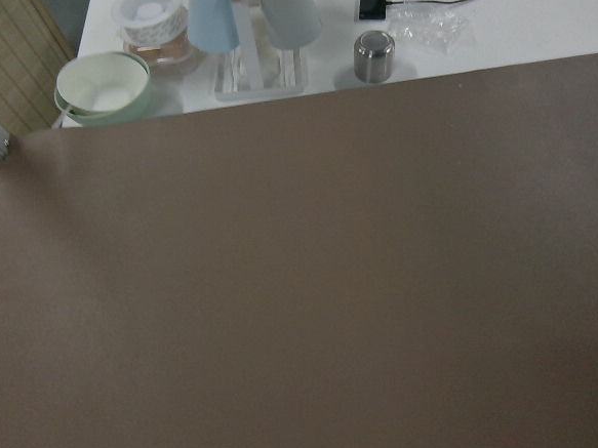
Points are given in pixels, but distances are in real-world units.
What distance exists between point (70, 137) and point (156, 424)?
0.341 meters

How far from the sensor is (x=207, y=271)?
438mm

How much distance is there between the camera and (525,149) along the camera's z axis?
474 millimetres

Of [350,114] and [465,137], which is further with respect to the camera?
[350,114]

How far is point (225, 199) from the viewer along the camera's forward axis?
18.86 inches

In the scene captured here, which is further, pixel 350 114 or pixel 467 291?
pixel 350 114

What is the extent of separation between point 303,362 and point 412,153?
23.8cm

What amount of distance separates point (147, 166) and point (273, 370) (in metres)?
0.261

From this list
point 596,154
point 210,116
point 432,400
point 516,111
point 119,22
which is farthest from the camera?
point 119,22

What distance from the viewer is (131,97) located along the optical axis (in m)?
0.671

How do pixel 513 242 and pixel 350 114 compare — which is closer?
pixel 513 242

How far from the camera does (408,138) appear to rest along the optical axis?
496mm

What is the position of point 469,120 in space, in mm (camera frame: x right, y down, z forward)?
(179, -109, 501)

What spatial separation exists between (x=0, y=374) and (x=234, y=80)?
0.475 m

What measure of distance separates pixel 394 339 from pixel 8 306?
0.348 m

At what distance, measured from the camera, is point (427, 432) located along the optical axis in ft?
1.153

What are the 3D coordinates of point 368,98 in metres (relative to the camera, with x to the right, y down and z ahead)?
(0.078, -0.140, 0.532)

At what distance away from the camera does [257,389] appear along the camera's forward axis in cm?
37.9

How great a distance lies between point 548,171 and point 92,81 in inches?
22.90

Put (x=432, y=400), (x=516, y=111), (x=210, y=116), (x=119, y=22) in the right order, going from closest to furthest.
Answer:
(x=432, y=400) < (x=516, y=111) < (x=210, y=116) < (x=119, y=22)

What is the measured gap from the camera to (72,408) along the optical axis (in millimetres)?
385

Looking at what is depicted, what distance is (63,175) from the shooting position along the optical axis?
516 millimetres

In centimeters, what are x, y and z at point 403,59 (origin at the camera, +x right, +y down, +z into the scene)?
(15.5, -24.2, 70.3)
